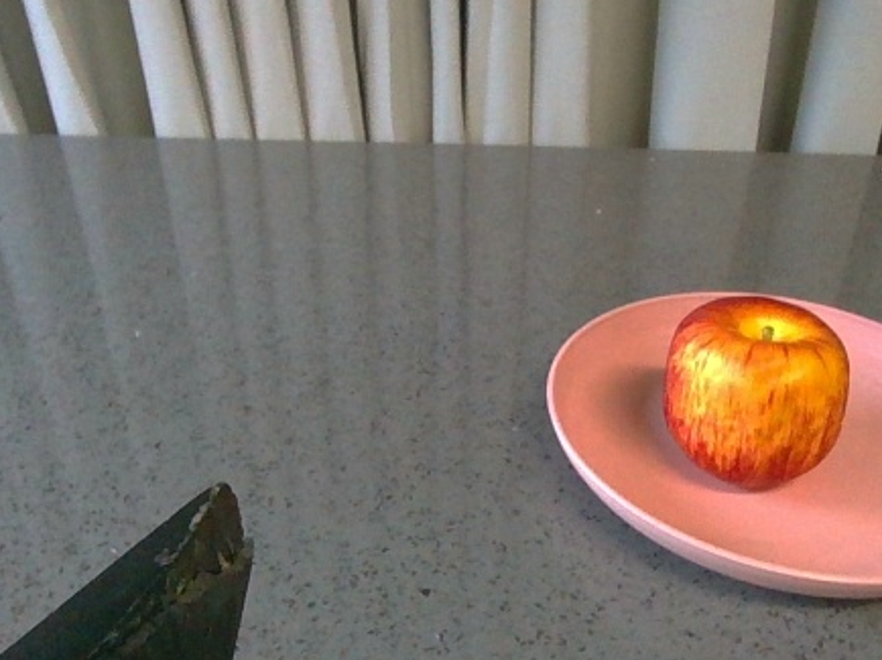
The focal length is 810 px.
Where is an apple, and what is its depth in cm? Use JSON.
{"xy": [754, 378], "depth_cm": 29.0}
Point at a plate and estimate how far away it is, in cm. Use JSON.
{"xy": [832, 535], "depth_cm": 30.6}
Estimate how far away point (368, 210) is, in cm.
60.2
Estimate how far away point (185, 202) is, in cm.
61.2
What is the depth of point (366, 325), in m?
0.451
